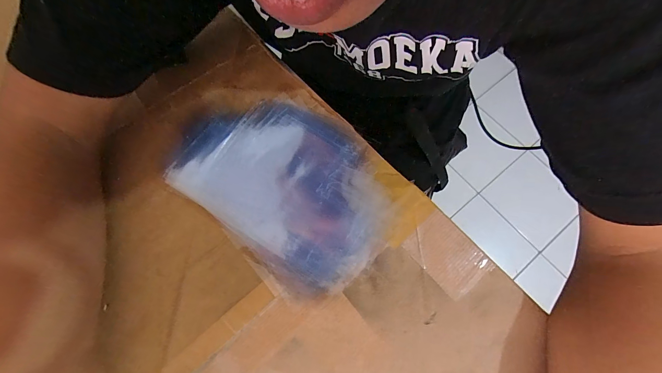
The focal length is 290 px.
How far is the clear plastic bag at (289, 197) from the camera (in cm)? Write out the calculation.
Opposite edges: (195, 122), (365, 267)
Physical size: about 20.1 cm
Size in the image = sqrt((365 - 195)^2 + (267 - 122)^2) = 223 px
Distance from the camera = focal length * physical size / size in the image = 290 * 20.1 / 223 = 26.1 cm
